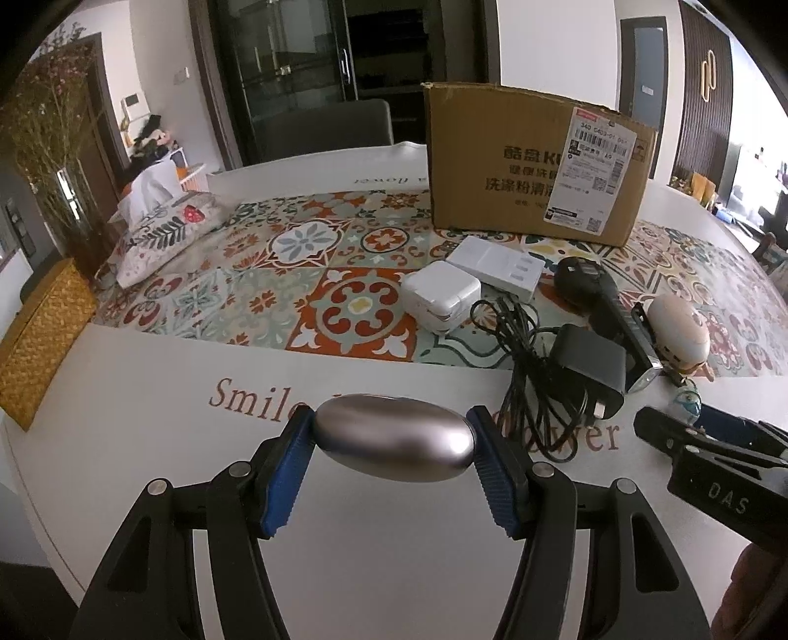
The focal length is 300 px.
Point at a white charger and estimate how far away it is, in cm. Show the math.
Position in the image: (440, 295)
Edges: (407, 276), (469, 315)
Size in the image = √((469 - 407)² + (315 - 276)²) = 73 px
True size ≈ 5.1 cm
Depth = focal length × true size / size in the image = 300 × 5.1 / 73 = 21.0 cm
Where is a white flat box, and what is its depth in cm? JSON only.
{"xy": [498, 266], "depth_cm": 22.9}
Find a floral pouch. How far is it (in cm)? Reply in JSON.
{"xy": [163, 236], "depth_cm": 32.0}
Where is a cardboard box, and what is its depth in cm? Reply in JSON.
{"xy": [536, 163], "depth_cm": 21.7}
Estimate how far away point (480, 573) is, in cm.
10.8
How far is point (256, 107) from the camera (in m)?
1.281
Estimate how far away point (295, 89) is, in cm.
120.1
